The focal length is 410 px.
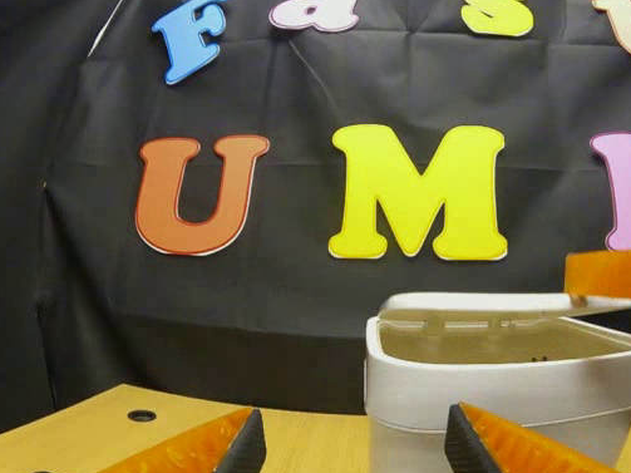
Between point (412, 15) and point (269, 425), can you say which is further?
point (412, 15)

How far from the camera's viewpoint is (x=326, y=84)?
78.3 centimetres

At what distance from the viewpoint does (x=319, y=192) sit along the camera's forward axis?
2.501 ft

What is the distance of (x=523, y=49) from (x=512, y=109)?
0.19 meters

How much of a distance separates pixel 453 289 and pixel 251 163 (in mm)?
479

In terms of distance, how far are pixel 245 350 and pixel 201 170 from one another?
0.42m

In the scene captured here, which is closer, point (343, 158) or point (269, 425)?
point (269, 425)

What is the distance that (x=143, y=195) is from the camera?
0.81 meters

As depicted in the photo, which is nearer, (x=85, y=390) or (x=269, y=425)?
(x=269, y=425)

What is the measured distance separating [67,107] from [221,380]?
2.656 ft

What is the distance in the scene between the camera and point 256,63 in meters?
0.82

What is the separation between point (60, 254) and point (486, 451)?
3.103 ft

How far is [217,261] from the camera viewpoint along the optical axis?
0.77 meters

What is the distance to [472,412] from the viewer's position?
13.7 cm

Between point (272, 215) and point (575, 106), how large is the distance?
688 mm

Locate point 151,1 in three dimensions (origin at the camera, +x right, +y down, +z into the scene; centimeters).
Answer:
(-49.5, -75.6, 89.4)

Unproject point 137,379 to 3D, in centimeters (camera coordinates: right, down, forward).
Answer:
(-40.4, 35.2, 77.8)

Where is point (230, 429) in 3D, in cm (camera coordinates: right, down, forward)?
(-3.2, 7.7, 12.6)

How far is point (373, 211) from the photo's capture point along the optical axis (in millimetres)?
735

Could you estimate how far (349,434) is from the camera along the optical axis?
0.56 metres

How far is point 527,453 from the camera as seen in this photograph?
0.10 m
